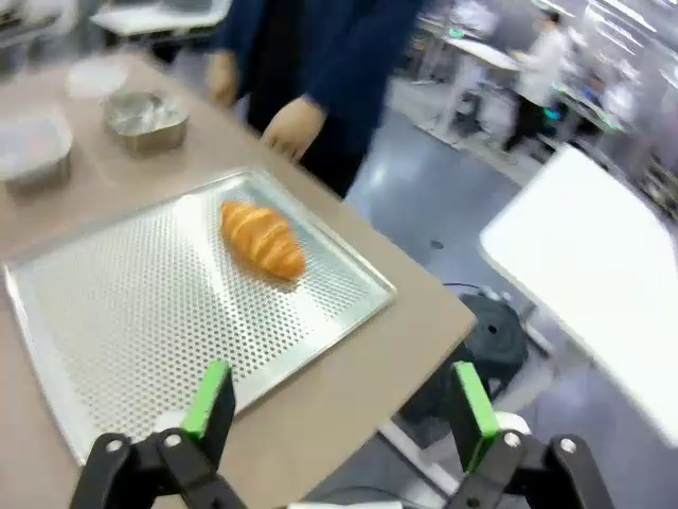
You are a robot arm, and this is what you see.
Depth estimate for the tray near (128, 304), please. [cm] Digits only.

37.5

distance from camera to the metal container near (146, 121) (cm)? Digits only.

64.1

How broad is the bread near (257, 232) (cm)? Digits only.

6.9

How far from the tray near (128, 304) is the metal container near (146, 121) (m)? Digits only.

0.438

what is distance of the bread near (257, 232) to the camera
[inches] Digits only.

17.6

